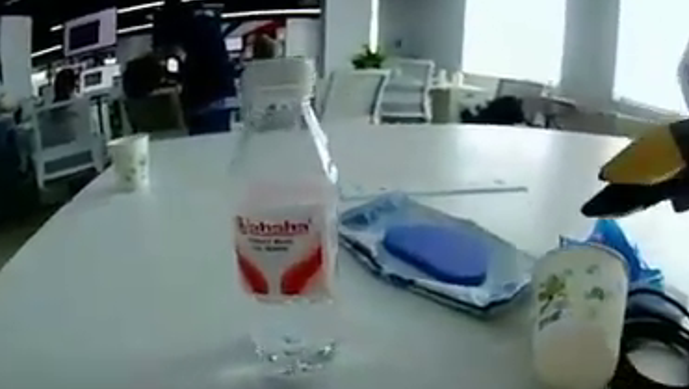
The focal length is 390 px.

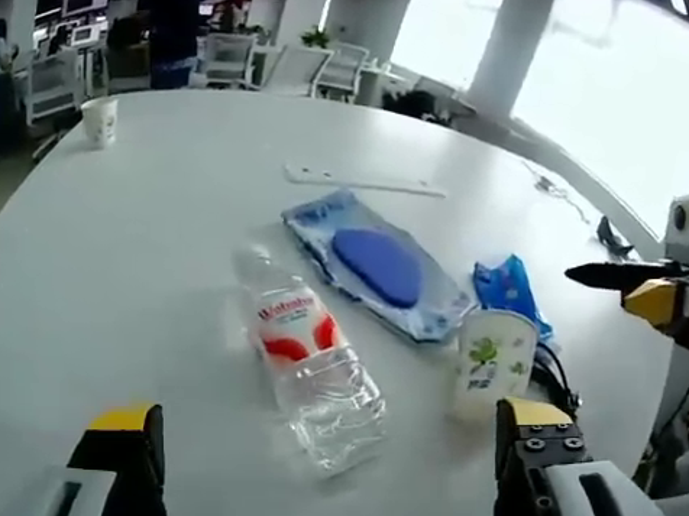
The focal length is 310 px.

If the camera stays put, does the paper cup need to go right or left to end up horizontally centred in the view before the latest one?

left

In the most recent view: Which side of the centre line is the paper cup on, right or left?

left

